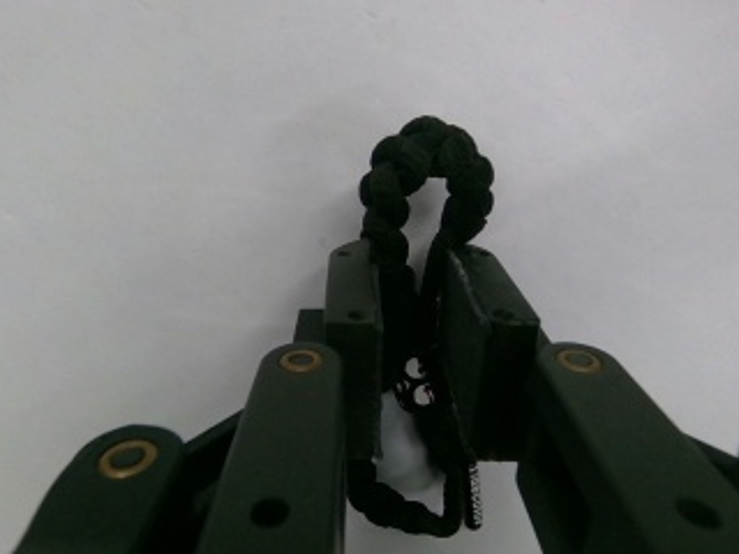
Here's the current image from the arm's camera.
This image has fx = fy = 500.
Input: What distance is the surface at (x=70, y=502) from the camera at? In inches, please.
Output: 2.0 in.
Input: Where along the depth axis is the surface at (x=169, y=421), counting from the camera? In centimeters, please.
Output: 11.2 cm.
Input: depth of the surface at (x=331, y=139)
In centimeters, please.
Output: 10.9 cm.
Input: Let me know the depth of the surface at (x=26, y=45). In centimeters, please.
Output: 10.4 cm.
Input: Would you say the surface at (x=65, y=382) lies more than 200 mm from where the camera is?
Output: No.
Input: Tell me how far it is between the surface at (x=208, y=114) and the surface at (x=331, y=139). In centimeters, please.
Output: 2.7 cm.
